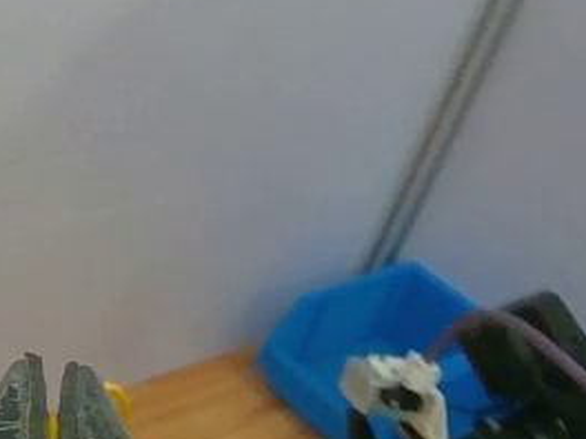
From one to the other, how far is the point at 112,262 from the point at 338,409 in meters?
0.294

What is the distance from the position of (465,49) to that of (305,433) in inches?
17.49

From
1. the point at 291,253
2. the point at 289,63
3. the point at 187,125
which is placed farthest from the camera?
the point at 291,253

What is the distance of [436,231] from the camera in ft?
3.875

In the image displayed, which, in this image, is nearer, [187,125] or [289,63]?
[187,125]

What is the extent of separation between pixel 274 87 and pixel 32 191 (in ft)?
0.864

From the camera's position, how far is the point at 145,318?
3.130 feet

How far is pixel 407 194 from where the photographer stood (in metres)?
1.175

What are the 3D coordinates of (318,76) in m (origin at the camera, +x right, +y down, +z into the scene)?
(0.018, -0.135, 0.945)

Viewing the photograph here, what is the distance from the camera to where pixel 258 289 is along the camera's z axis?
3.550ft

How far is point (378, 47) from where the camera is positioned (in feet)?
3.242

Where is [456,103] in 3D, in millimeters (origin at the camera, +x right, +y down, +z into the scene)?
(167, -125, 1119)

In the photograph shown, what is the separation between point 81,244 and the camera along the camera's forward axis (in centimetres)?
81.9

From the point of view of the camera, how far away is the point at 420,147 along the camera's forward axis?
3.779 feet

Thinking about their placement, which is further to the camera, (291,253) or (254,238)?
(291,253)

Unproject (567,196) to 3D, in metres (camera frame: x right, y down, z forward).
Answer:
(0.271, -0.022, 1.083)

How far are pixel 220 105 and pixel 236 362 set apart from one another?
35.9 centimetres

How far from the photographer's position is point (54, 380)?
0.840 meters

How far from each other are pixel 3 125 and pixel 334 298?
0.507m

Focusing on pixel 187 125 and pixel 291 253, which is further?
pixel 291 253

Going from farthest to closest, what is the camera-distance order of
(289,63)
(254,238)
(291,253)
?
1. (291,253)
2. (254,238)
3. (289,63)

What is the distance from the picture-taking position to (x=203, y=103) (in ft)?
2.746

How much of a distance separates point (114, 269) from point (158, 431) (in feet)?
0.624
